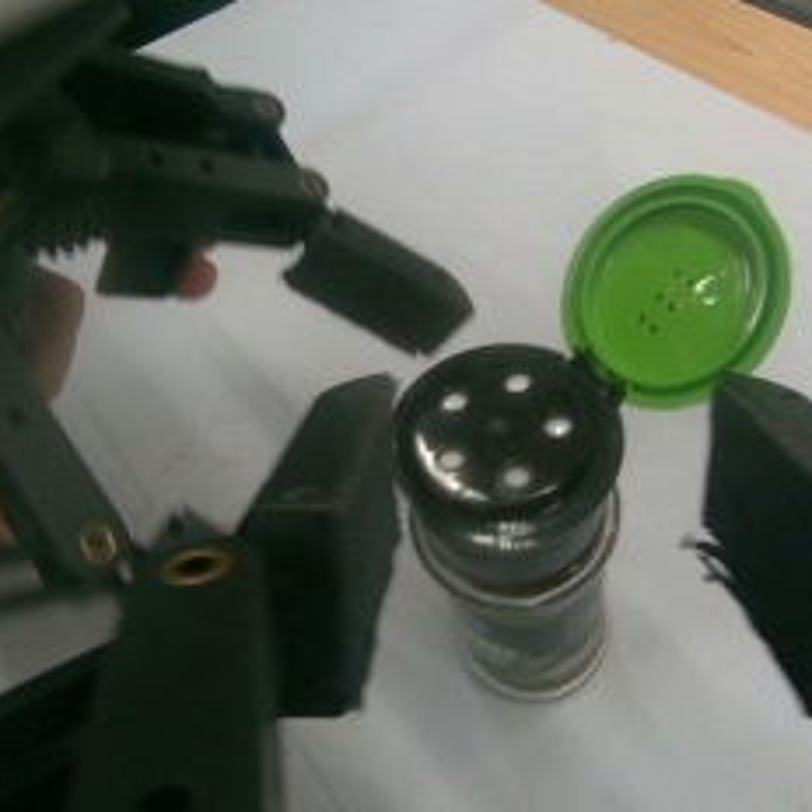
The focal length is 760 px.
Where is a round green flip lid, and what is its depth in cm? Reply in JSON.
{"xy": [680, 271], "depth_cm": 13.4}
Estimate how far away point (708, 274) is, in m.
0.132
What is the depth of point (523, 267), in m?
0.294
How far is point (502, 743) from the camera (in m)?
0.197
